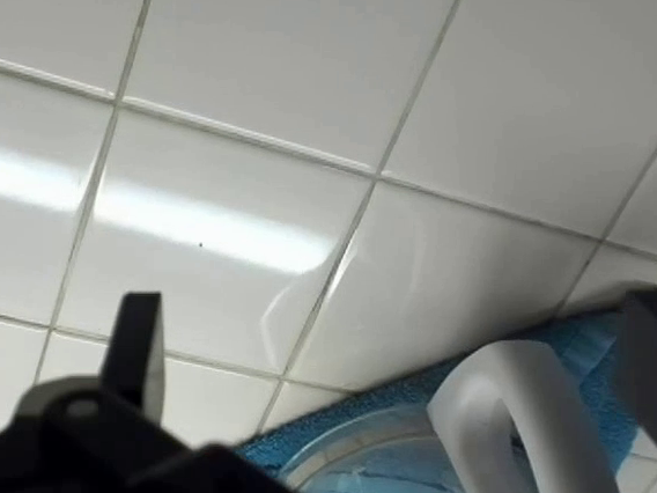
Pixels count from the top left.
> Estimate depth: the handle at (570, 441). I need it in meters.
Close to 0.319 m.
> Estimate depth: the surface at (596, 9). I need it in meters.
Close to 0.334 m.
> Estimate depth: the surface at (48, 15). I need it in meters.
Close to 0.299 m.
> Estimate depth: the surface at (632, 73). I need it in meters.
Close to 0.350 m.
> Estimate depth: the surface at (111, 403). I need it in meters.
Close to 0.115 m.
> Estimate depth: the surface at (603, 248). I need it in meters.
Close to 0.394 m.
